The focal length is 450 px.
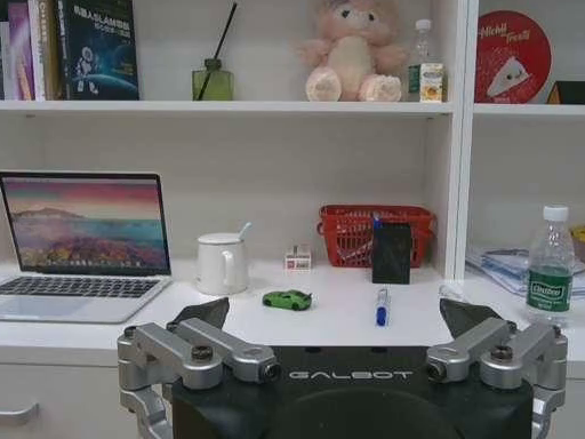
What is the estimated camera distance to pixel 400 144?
100.1 cm

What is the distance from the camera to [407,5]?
37.11 inches

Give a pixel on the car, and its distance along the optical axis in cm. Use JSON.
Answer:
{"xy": [287, 300], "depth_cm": 67.4}

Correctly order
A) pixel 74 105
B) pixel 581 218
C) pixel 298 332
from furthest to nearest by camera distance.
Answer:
pixel 581 218, pixel 74 105, pixel 298 332

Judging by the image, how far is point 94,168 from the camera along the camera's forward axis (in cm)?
107.3

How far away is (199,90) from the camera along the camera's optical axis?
0.99m

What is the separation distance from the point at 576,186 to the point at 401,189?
1.301 feet

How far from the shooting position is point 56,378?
0.56 metres

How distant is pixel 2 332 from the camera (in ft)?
1.97

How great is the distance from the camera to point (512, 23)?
0.87 m

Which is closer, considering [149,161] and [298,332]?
[298,332]

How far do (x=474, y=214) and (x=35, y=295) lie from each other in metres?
0.88

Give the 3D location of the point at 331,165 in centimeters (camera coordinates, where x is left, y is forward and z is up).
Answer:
(-9.2, 102.2, 12.5)

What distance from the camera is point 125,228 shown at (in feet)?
2.56

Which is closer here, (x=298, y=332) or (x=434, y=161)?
(x=298, y=332)

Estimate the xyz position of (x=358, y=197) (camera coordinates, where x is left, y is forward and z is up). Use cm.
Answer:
(-15.3, 103.0, 5.2)

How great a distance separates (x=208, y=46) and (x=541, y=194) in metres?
0.83

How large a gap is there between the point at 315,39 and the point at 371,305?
606mm
